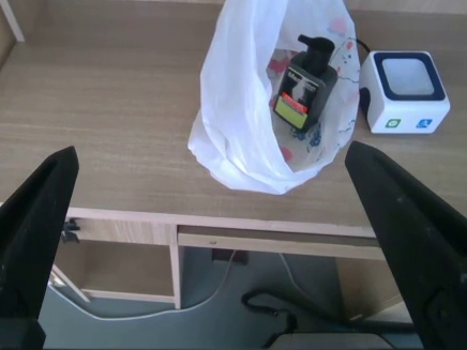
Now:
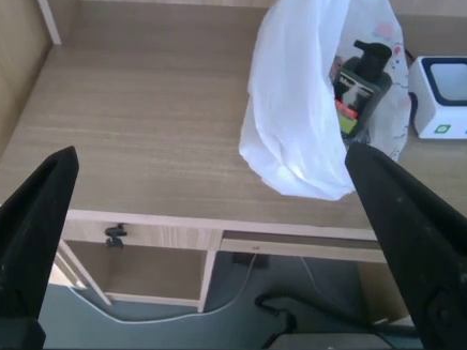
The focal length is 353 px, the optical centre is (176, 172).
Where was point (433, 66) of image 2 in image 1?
[385, 61]
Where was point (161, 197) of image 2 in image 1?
[109, 191]
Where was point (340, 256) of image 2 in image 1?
[296, 250]
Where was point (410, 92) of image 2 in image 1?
[363, 87]
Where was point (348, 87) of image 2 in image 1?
[296, 81]
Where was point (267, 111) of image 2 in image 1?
[212, 106]
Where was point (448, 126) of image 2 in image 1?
[398, 121]
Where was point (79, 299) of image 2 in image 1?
[59, 296]
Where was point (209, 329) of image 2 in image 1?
[186, 325]
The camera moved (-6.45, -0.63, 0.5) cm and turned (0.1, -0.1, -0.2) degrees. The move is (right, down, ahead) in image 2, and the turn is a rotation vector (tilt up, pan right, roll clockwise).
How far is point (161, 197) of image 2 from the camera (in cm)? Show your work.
Match in image 1: (109, 191)
Lens distortion: small
Corrected for the turn = (109, 191) rotated by (-0.1, 0.1, 0.2) degrees = (110, 191)
Parallax in x = 110 − 161 = -51 px
Pixels from centre = 110 − 176 = -66 px
Depth = (focal length × move right − pixels from centre × move ahead) ÷ parallax = (353 × (-6.45) − (-66) × 0.5) ÷ (-51) = (-2276.85 − (-33)) ÷ (-51) = -2243.85 ÷ (-51) = 44.0 cm
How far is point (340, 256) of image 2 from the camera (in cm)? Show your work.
Match in image 1: (296, 250)
Lens distortion: small
Corrected for the turn = (296, 250) rotated by (-0.1, 0.1, 0.2) degrees = (296, 251)
Parallax in x = 296 − 340 = -44 px
Pixels from centre = 296 − 176 = 120 px
Depth = (focal length × move right − pixels from centre × move ahead) ÷ parallax = (353 × (-6.45) − 120 × 0.5) ÷ (-44) = (-2276.85 − 60) ÷ (-44) = -2336.85 ÷ (-44) = 53.1 cm
